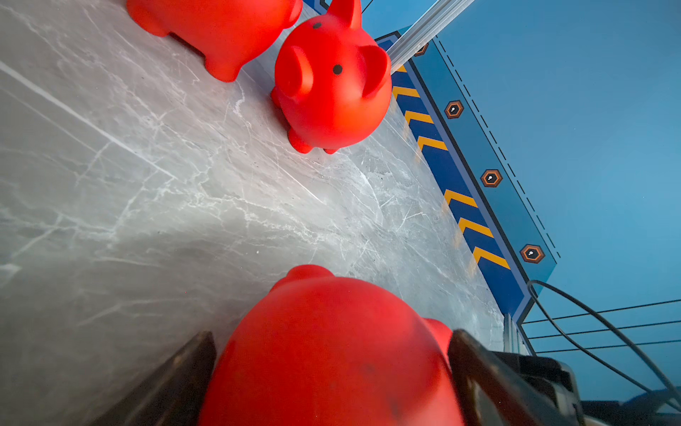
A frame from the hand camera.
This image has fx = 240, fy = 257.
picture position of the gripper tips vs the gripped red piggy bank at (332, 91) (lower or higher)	lower
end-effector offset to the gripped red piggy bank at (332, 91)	0.1 cm left, 8.2 cm up, 13.5 cm forward
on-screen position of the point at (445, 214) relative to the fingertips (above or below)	above
